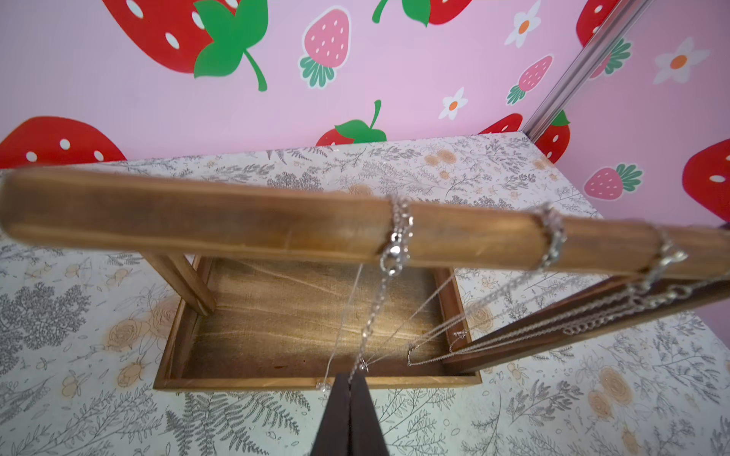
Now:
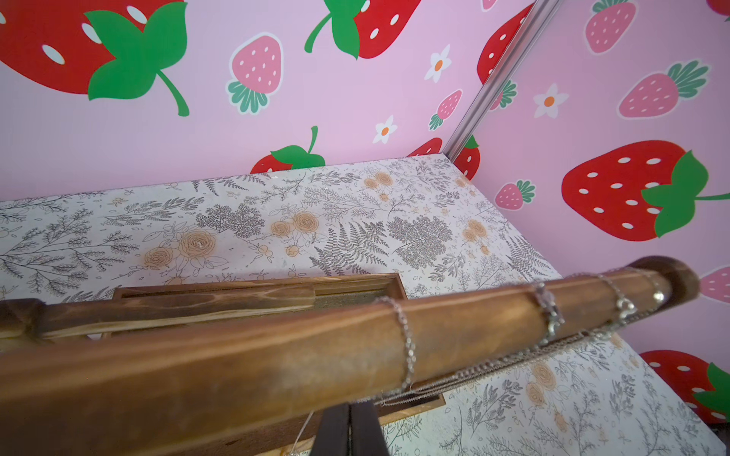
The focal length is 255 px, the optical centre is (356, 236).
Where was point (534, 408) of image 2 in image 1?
[595, 418]
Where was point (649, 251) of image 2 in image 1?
out of view
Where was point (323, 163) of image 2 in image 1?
[384, 138]
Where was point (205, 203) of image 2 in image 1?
[275, 170]
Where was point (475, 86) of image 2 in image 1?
[573, 49]
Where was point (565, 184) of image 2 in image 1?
[688, 170]
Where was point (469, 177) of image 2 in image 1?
[553, 159]
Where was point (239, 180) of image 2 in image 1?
[305, 152]
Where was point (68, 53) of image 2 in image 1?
[181, 38]
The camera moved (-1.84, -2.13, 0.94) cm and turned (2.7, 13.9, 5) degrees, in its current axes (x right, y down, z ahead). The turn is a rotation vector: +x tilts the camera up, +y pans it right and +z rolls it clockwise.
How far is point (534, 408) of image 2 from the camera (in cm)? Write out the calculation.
Same point in image 1: (595, 418)
Lens distortion: small, but non-square pixels can throw off triangulation
Estimated depth ≈ 32.6 cm
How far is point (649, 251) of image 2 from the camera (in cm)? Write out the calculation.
Same point in image 1: out of view, so can't triangulate
Estimated depth ≈ 47.1 cm
